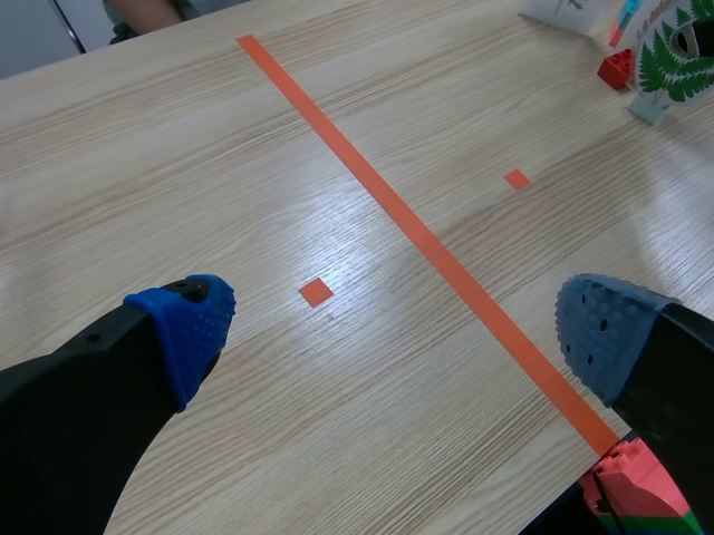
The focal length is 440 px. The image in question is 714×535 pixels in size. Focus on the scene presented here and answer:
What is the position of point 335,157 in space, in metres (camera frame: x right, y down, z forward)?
(-0.024, -0.112, 0.414)

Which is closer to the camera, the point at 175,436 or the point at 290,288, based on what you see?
the point at 175,436

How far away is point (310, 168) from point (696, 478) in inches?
14.64

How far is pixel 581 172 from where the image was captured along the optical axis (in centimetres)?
41.6

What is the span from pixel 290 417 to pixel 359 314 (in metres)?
0.090

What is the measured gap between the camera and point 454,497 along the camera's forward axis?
0.275m

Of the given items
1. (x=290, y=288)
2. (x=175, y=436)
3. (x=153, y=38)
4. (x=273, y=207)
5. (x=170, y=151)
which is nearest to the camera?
(x=175, y=436)

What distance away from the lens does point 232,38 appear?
0.500 m

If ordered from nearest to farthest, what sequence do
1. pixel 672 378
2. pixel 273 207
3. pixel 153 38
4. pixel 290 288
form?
pixel 672 378, pixel 290 288, pixel 273 207, pixel 153 38

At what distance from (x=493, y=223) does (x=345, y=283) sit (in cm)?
14.3

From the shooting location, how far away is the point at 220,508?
26.8cm

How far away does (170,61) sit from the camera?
0.476 m

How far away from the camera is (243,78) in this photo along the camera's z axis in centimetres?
46.6

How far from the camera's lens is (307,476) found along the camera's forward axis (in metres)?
0.279

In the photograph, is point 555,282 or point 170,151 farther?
point 170,151

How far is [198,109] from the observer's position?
44.1 cm

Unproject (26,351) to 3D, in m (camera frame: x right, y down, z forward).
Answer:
(-0.242, 0.055, 0.313)

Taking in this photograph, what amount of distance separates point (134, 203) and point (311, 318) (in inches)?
7.62

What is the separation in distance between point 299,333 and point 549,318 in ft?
0.631

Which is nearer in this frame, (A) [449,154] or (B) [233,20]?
(A) [449,154]

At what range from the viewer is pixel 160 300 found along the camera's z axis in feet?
0.289

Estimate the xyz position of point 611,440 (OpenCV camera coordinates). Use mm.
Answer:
(171, 112, 295)
